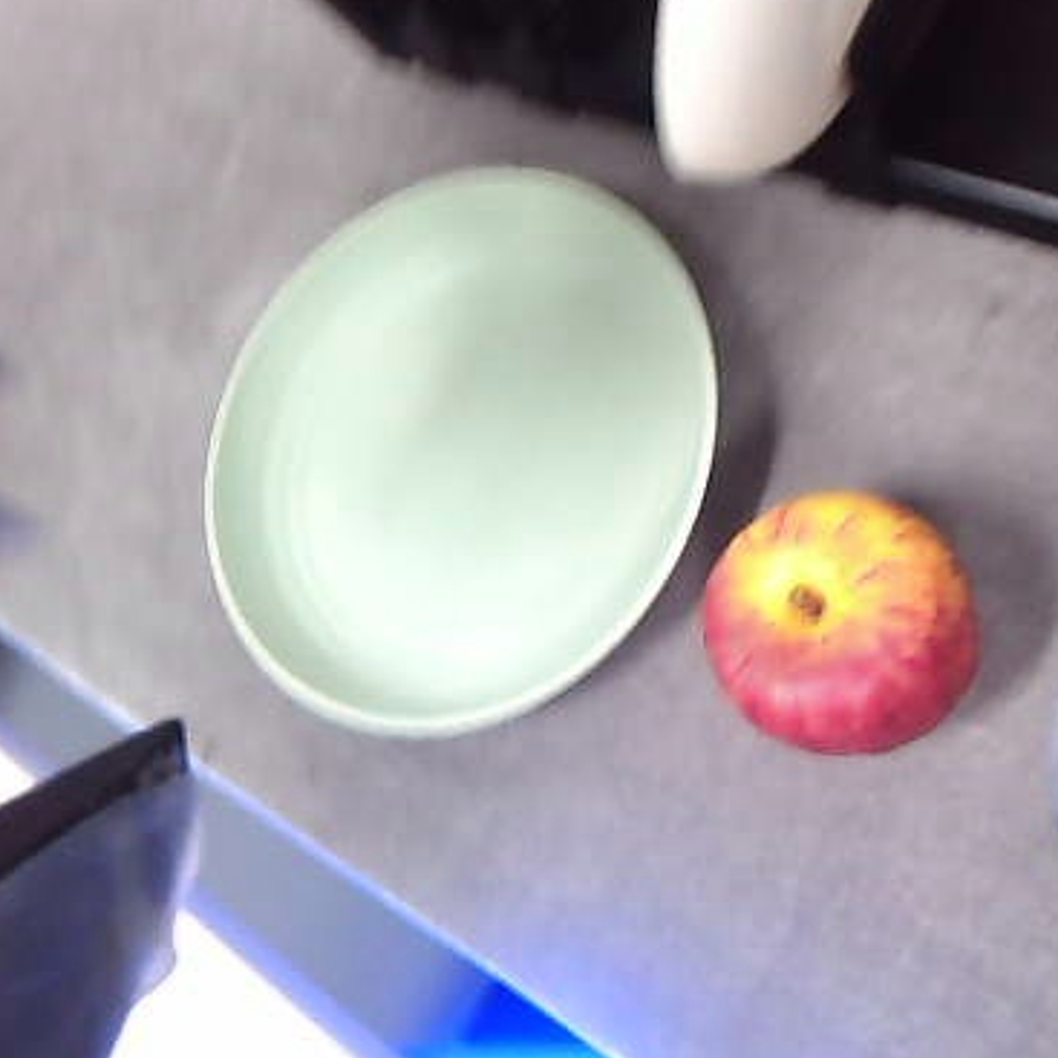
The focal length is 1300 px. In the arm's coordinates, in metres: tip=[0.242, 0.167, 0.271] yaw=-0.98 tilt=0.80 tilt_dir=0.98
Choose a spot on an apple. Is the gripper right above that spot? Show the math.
Apple: pixel (840, 627)
Spot straight below the gripper: (973, 906)
Gap right in the image: about -0.019 m
Gap up in the image: about 0.065 m
Image right, in the arm's axes = (cos(yaw), sin(yaw)) = (cos(-0.98), sin(-0.98)) = (0.557, -0.830)
Image up, in the arm's axes = (-sin(yaw), cos(yaw)) = (0.830, 0.557)
Move = gap right * image right + gap up * image up = -0.019 * (0.557, -0.830) + 0.065 * (0.830, 0.557) = (0.043, 0.052) m
New position = tip + move = (0.242, 0.167) + (0.043, 0.052) = (0.285, 0.219) m
Distance to move = sqrt(0.043^2 + 0.052^2) = 0.067 m
Lined up (within 0.02 m)? 0.067 >= 0.02, so no
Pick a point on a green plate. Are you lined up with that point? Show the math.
Green plate: pixel (462, 439)
Spot straight below the gripper: (973, 906)
Gap right in the image: about -0.163 m
Gap up in the image: about 0.160 m
Image right, in the arm's axes = (cos(yaw), sin(yaw)) = (cos(-0.98), sin(-0.98)) = (0.557, -0.830)
Image up, in the arm's axes = (-sin(yaw), cos(yaw)) = (0.830, 0.557)
Move = gap right * image right + gap up * image up = -0.163 * (0.557, -0.830) + 0.160 * (0.830, 0.557) = (0.042, 0.224) m
New position = tip + move = (0.242, 0.167) + (0.042, 0.224) = (0.284, 0.391) m
Distance to move = sqrt(0.042^2 + 0.224^2) = 0.228 m
Lined up (within 0.02 m)? 0.228 >= 0.02, so no
